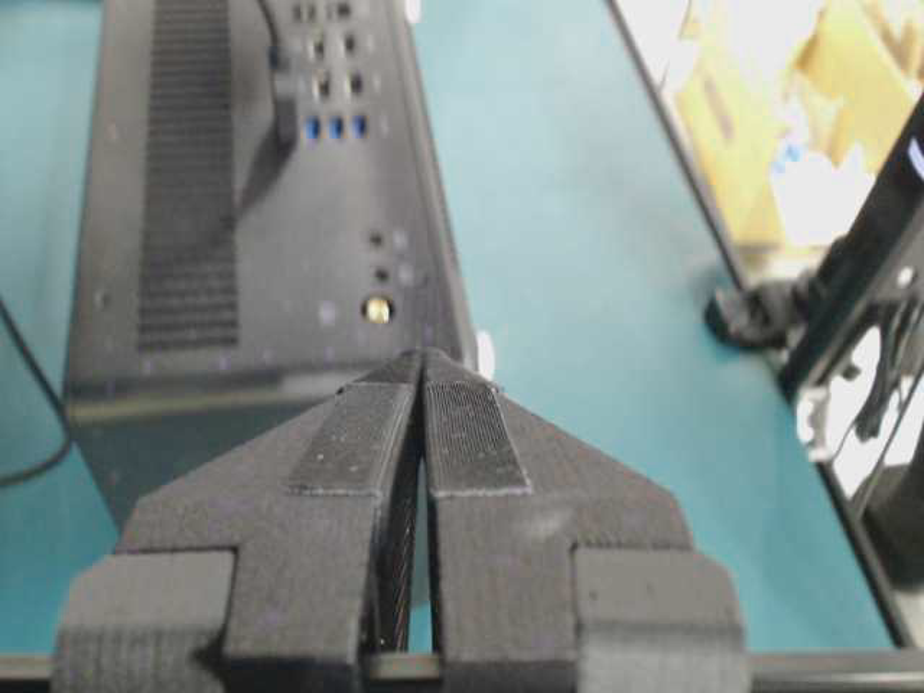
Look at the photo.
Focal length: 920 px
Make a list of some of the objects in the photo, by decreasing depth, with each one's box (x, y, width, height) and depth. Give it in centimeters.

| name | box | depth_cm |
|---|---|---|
| cardboard box | [800, 0, 118, 172] | 154.3 |
| cardboard box | [676, 10, 108, 237] | 148.4 |
| black desktop computer | [66, 0, 409, 524] | 29.7 |

